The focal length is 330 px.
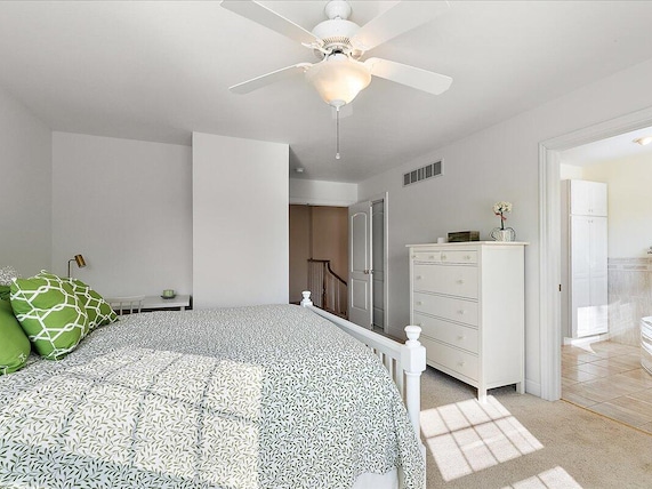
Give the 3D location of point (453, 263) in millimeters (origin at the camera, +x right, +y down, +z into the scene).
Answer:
(1209, 178, 3090)

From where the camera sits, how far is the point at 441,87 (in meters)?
1.78

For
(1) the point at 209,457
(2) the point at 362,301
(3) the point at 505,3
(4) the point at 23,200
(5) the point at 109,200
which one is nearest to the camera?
(1) the point at 209,457

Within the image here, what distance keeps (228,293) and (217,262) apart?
1.18 ft

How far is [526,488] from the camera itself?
1.74m

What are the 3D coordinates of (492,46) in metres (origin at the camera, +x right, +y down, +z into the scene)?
(1.02, -1.21, 2.00)

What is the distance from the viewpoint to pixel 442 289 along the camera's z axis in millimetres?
3217

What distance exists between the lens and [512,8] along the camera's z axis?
1679mm

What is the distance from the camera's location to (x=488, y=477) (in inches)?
72.6

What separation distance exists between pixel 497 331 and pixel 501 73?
2065 millimetres

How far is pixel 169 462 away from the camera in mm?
1229

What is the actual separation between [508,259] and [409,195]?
6.46ft

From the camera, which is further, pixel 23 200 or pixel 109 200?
pixel 109 200

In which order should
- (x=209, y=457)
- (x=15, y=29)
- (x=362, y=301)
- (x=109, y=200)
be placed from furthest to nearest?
1. (x=362, y=301)
2. (x=109, y=200)
3. (x=15, y=29)
4. (x=209, y=457)

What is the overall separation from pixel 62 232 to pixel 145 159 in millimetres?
1201

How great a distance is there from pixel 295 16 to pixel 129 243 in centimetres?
334

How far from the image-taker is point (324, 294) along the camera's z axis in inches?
277

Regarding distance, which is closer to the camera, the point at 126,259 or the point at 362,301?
the point at 126,259

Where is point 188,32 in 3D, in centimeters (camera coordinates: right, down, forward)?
(-78, -122, 194)

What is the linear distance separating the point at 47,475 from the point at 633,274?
5945 millimetres

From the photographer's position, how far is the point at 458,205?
12.3 feet

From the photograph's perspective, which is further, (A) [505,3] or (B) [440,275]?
(B) [440,275]

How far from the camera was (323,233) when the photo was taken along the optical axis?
7.66 metres
